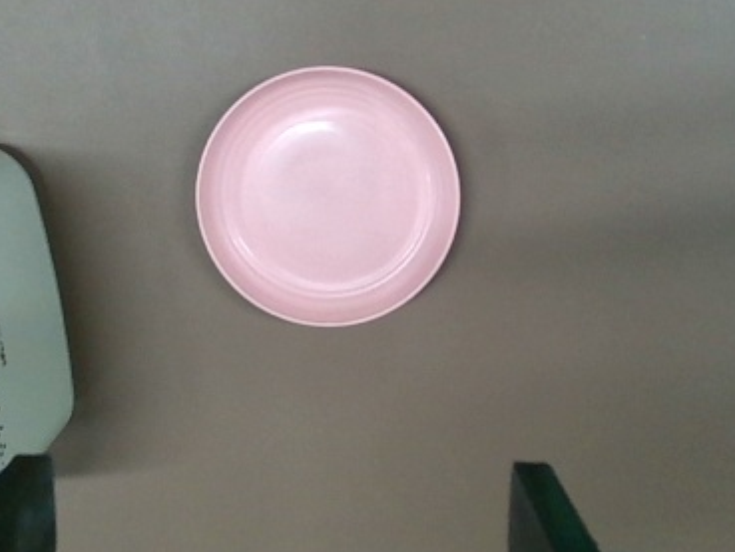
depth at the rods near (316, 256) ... rods not found
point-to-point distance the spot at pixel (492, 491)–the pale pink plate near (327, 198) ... 11 inches
